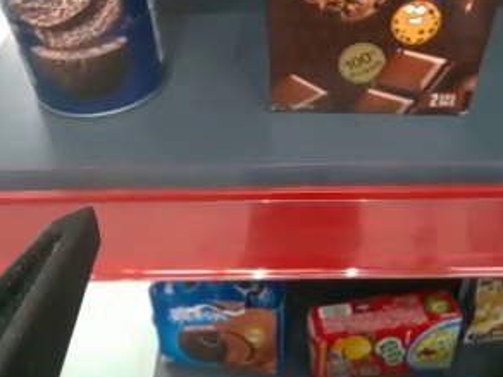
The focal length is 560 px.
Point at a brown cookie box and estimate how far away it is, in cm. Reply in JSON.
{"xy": [366, 59], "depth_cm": 22.3}
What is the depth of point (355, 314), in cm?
53.1
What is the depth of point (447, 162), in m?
0.224
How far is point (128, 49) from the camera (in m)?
0.235
